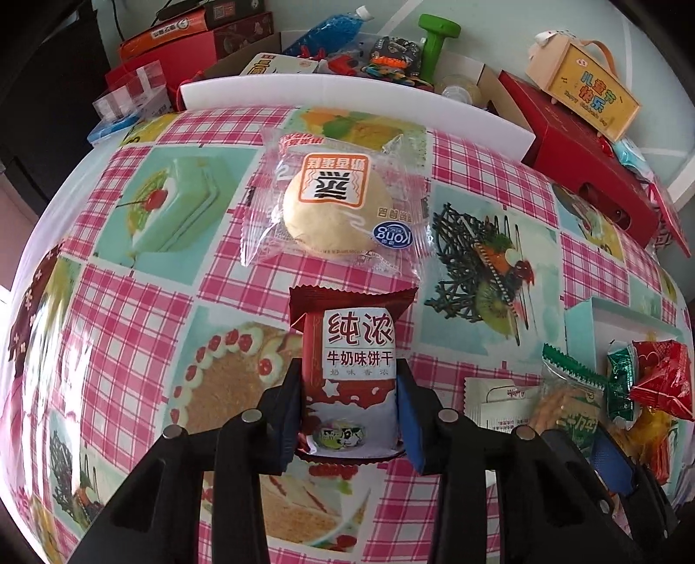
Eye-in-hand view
Hey, which is nearer the camera, the cloth near (x=130, y=313) or the red pack near (x=353, y=372)?
The red pack

Distance of the red pack near (x=353, y=372) relative to the cloth near (x=130, y=313)?
14.5 centimeters

how far away is the bun near (x=332, y=213) from the camera in this shot
11.5 centimeters

Please determine how far apart the spot at (x=145, y=429) and the spot at (x=188, y=449) are.
8.4 centimeters

